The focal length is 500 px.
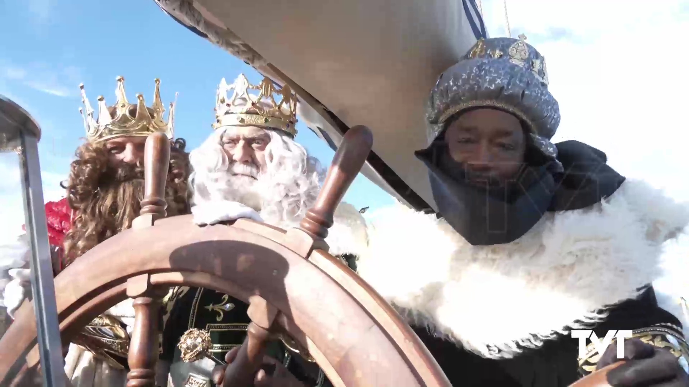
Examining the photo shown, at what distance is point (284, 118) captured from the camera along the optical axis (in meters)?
1.70

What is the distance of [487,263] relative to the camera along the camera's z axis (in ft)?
3.44

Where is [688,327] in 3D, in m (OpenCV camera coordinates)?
(0.72, 0.28, 1.06)

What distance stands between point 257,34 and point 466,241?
625 mm

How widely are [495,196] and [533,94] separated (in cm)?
24

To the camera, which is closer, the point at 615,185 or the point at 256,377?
the point at 256,377

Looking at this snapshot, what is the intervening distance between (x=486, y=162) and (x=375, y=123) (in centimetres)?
25

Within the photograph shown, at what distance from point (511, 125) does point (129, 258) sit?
0.76 metres

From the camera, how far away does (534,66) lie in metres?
1.10

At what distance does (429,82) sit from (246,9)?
504mm

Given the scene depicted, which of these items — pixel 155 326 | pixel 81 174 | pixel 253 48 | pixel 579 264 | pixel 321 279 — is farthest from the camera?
pixel 81 174

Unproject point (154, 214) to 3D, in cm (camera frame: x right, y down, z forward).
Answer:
(-24, 3, 63)

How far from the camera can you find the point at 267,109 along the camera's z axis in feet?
5.52

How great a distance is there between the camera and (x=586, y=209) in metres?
0.98

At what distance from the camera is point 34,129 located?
49cm

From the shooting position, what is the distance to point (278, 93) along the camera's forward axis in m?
1.66

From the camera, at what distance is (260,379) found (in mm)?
641

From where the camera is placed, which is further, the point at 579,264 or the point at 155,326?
the point at 579,264

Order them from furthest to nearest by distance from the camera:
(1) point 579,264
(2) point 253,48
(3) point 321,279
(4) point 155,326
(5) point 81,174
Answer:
1. (5) point 81,174
2. (1) point 579,264
3. (2) point 253,48
4. (4) point 155,326
5. (3) point 321,279

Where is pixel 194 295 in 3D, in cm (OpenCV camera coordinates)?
(-36, 24, 119)

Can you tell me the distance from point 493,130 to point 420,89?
183 millimetres

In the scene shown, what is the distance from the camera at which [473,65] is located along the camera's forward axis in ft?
3.36

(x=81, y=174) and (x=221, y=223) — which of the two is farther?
(x=81, y=174)
